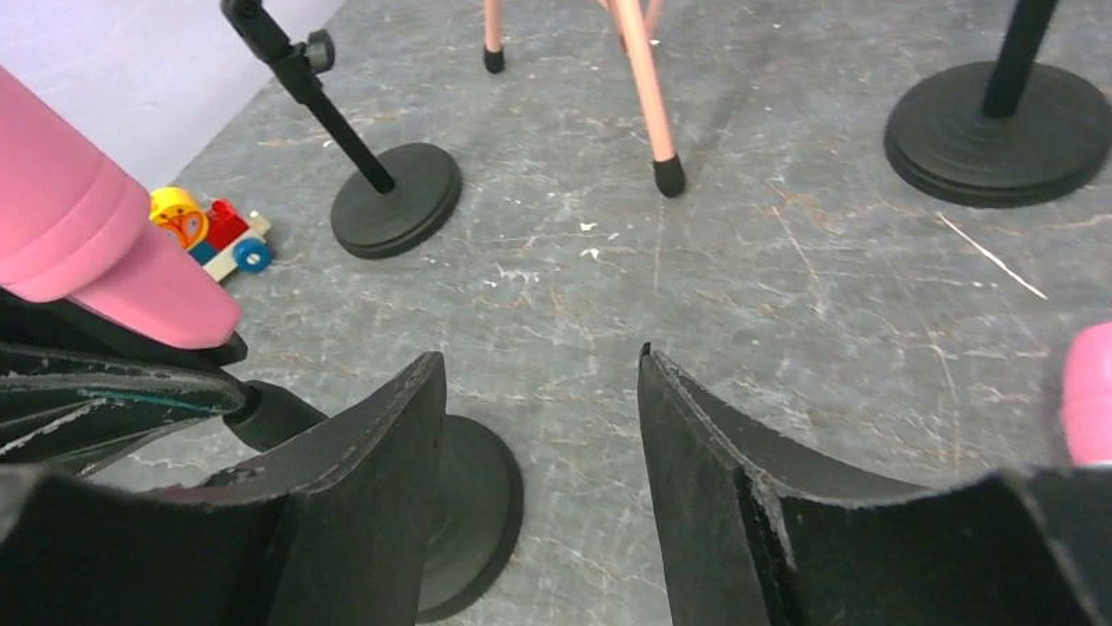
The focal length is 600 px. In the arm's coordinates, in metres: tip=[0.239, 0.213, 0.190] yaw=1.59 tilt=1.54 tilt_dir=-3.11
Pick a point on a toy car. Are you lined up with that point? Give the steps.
Toy car: at (221, 238)
Going straight down, the gripper lands at: (664, 545)
Error right in the picture ≈ -0.325 m
Error up in the picture ≈ 0.251 m
Picture right, in the arm's axes = (cos(yaw), sin(yaw)) = (cos(1.59), sin(1.59)) = (-0.019, 1.000)
Picture up, in the arm's axes = (-sin(yaw), cos(yaw)) = (-1.000, -0.019)
Move = error right × picture right + error up × picture up = -0.325 × (-0.019, 1.000) + 0.251 × (-1.000, -0.019) = (-0.245, -0.330) m
New position = tip + move = (0.239, 0.213) + (-0.245, -0.330) = (-0.006, -0.117) m
Distance to move = √((-0.245)² + (-0.330)²) = 0.411 m
Lined up (within 0.02 m)? 0.411 ≥ 0.02, so no
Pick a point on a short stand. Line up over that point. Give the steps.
Short stand: at (998, 127)
Going straight down, the gripper lands at: (664, 545)
Error right in the picture ≈ 0.215 m
Error up in the picture ≈ 0.201 m
Picture right, in the arm's axes = (cos(yaw), sin(yaw)) = (cos(1.59), sin(1.59)) = (-0.019, 1.000)
Picture up, in the arm's axes = (-sin(yaw), cos(yaw)) = (-1.000, -0.019)
Move = error right × picture right + error up × picture up = 0.215 × (-0.019, 1.000) + 0.201 × (-1.000, -0.019) = (-0.205, 0.211) m
New position = tip + move = (0.239, 0.213) + (-0.205, 0.211) = (0.034, 0.424) m
Distance to move = √((-0.205)² + 0.211²) = 0.294 m
Lined up to begin with (within 0.02 m)? 0.294 ≥ 0.02, so no
